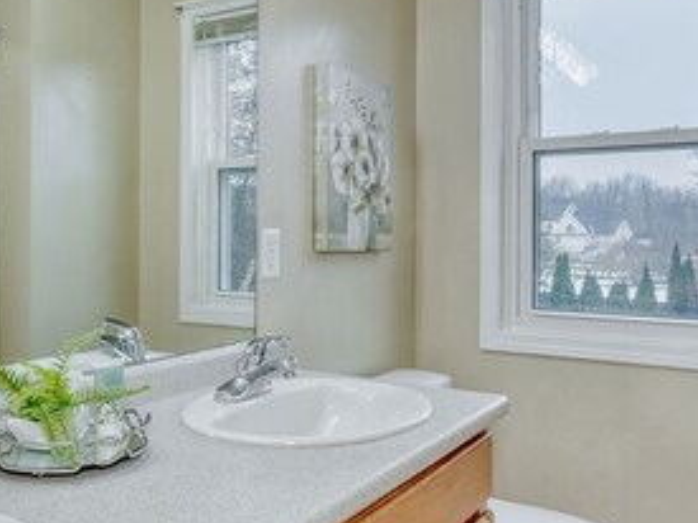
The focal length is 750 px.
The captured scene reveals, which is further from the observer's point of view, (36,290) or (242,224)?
(242,224)

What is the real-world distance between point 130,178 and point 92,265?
7.5 inches

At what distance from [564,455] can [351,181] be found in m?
1.08

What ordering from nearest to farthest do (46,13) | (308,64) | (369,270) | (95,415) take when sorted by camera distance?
1. (95,415)
2. (46,13)
3. (308,64)
4. (369,270)

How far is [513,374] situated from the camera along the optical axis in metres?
2.48

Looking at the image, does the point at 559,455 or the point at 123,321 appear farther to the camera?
the point at 559,455

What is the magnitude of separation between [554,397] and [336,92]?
1.17 m

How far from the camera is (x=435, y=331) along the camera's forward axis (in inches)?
102

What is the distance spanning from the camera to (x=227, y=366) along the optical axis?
164cm

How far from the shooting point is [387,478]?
1047 mm

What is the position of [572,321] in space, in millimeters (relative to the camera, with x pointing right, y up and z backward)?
(680, -179, -2435)

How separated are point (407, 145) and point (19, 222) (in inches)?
61.8

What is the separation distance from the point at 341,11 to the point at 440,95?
57cm

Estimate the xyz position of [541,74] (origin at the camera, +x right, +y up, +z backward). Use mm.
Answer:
(614, 611, -2485)

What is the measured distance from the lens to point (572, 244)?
2464 mm

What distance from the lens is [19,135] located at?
1.16 metres

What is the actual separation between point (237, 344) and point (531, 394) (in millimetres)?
1130

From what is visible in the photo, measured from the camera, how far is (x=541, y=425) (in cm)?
244

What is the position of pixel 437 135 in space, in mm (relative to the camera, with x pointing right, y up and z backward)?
(288, 429, -2560)

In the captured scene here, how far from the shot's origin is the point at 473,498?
55.9 inches

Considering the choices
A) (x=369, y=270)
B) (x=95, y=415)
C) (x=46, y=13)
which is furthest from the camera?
(x=369, y=270)

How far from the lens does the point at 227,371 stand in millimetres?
1639

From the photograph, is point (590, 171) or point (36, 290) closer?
point (36, 290)
